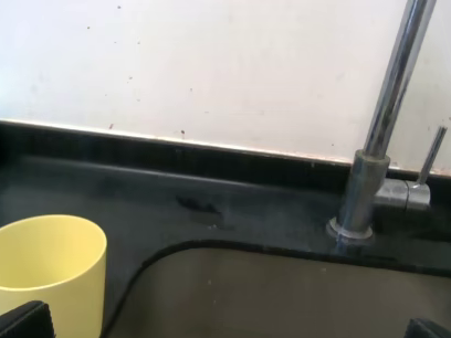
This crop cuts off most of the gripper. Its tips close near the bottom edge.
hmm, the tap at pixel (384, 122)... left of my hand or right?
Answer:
right
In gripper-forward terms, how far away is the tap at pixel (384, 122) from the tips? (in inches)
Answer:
11.5 in
